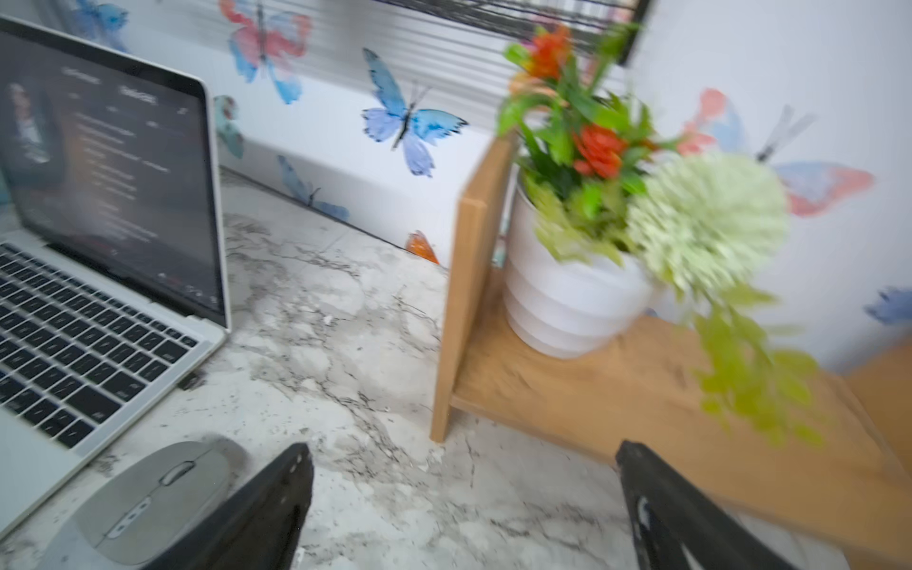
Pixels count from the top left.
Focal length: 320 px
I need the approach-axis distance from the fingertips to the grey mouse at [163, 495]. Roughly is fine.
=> Close to 3 in.
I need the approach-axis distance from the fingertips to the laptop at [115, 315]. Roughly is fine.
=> Close to 8 in.
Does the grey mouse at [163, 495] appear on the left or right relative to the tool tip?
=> Left, judging by the image.
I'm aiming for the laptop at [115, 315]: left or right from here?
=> Easy: left.
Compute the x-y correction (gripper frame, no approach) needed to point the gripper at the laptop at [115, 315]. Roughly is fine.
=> It's 13 in left and 3 in down in the gripper's frame.
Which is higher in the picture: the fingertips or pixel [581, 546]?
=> In the picture, the fingertips appear higher than pixel [581, 546].
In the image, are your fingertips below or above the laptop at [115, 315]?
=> In the image, the fingertips are below the laptop at [115, 315].
